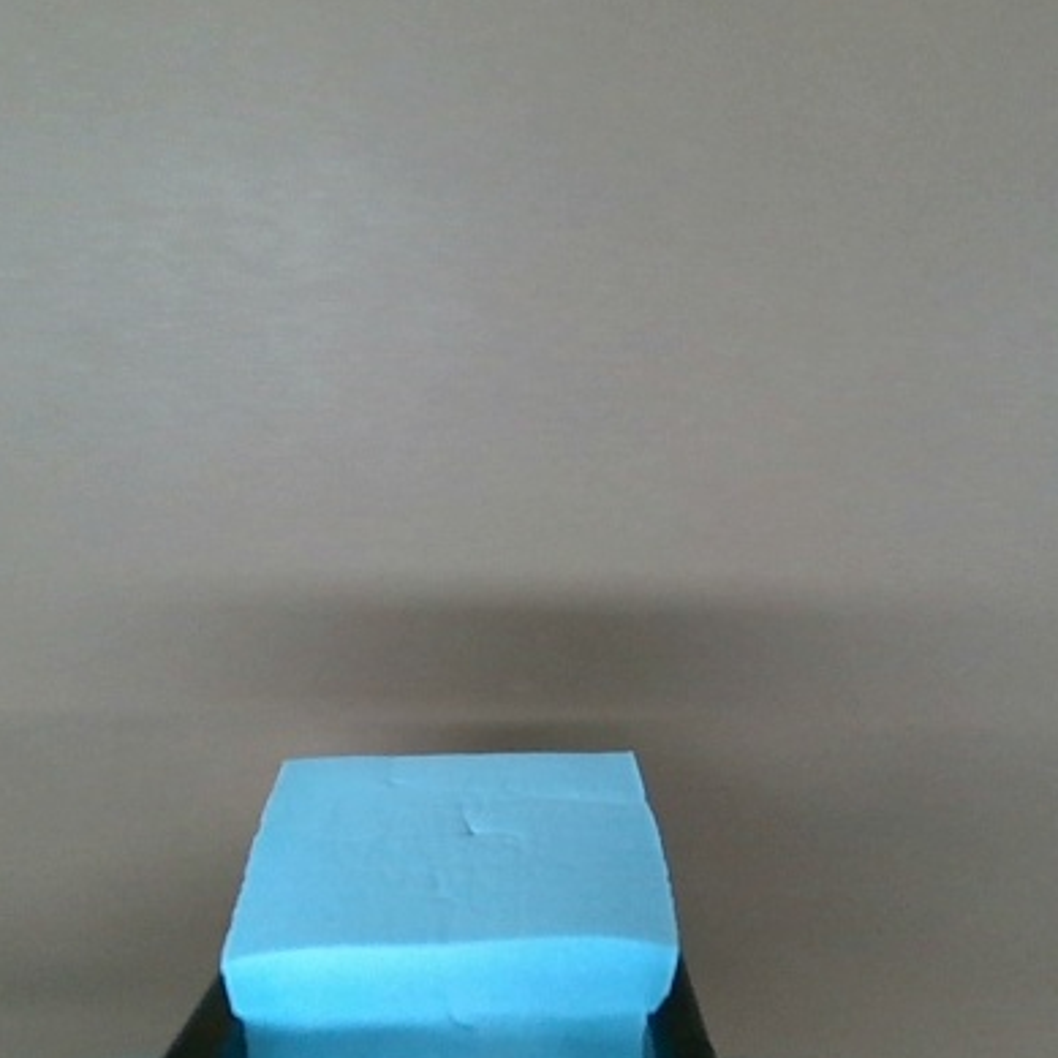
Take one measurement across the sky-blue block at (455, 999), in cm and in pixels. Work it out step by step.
Physical span ~ 5.7 cm
Endpoints: (232, 999), (662, 999)
Span in pixels = 662 - 232 = 430 px
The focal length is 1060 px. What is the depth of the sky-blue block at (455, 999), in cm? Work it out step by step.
Distance from the camera = focal length * physical span / span in pixels = 1060 * 5.7 / 430 = 14.1 cm
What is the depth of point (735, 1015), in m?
0.307
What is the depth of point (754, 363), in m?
0.277
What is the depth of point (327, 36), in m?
0.254
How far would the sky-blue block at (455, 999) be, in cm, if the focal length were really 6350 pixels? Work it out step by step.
Distance from the camera = focal length * physical span / span in pixels = 6350 * 5.7 / 430 = 84.2 cm
